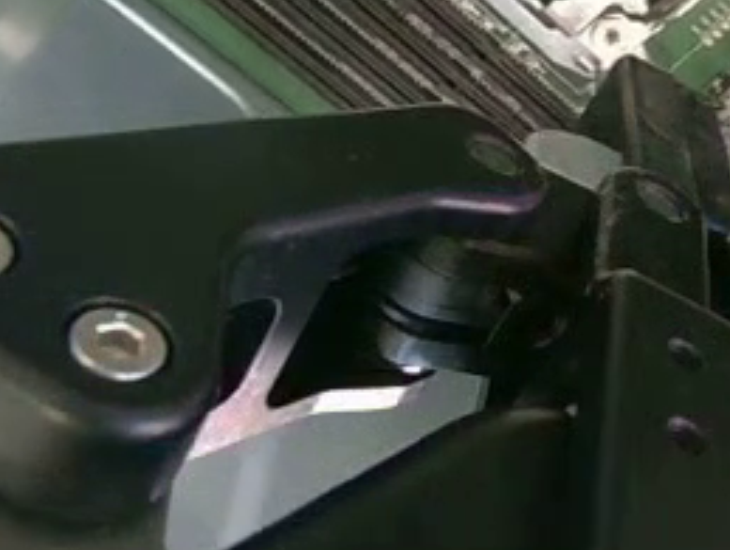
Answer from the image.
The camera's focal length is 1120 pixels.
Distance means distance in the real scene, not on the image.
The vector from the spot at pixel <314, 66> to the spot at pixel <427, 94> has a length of 2.7 centimetres.
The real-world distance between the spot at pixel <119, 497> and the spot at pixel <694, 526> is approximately 3.7 centimetres.
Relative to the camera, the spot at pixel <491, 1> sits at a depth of 24.9 centimetres.
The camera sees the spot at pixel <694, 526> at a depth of 7.4 centimetres.
